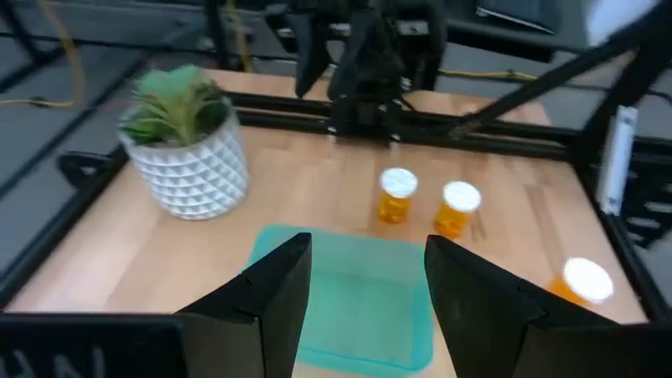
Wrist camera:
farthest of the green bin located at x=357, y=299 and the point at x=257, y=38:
the point at x=257, y=38
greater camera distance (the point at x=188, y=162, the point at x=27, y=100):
the point at x=27, y=100
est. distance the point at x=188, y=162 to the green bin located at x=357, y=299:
24.9 centimeters
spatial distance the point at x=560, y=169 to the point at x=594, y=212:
9.3 centimeters
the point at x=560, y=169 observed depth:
56.1 centimeters
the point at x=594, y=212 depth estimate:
49.9 centimeters
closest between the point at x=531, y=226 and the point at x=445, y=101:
the point at x=531, y=226
